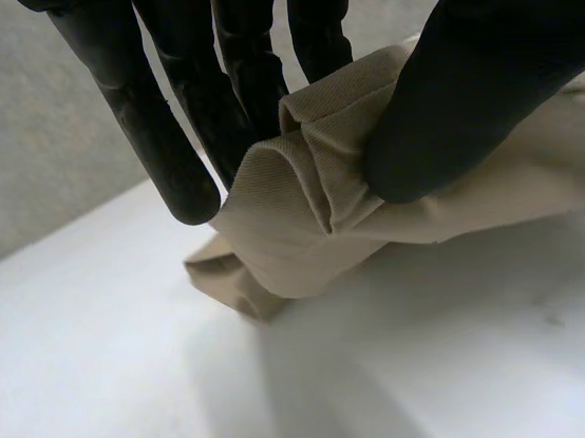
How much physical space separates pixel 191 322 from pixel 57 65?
53.5 centimetres

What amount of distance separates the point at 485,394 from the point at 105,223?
59.9 cm

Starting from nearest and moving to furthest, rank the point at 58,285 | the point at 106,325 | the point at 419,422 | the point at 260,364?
the point at 419,422 → the point at 260,364 → the point at 106,325 → the point at 58,285

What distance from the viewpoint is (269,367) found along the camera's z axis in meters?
0.276

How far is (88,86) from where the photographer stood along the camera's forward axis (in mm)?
685

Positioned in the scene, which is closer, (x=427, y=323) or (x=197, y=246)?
(x=427, y=323)

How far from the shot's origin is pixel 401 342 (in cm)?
25.1

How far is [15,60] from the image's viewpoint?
0.634 metres

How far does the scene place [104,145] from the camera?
0.724 m

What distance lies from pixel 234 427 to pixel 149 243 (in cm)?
32.0

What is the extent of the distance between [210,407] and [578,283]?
23.7cm

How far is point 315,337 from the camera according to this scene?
284 mm

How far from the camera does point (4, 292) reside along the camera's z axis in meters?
0.573

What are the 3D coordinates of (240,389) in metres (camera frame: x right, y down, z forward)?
(-0.034, 0.112, 0.271)

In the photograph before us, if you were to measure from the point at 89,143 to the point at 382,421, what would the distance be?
67.8 cm

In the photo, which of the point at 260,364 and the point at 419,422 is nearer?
the point at 419,422

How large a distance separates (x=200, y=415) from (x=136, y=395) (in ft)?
0.216

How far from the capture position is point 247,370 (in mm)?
282

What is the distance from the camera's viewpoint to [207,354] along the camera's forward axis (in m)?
0.311

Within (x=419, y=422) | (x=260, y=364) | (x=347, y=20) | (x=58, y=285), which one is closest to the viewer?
(x=419, y=422)

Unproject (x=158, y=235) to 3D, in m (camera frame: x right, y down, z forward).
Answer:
(-0.168, 0.021, 0.527)

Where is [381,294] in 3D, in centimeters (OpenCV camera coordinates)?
(6.3, 5.4, 29.1)

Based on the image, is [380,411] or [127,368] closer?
[380,411]
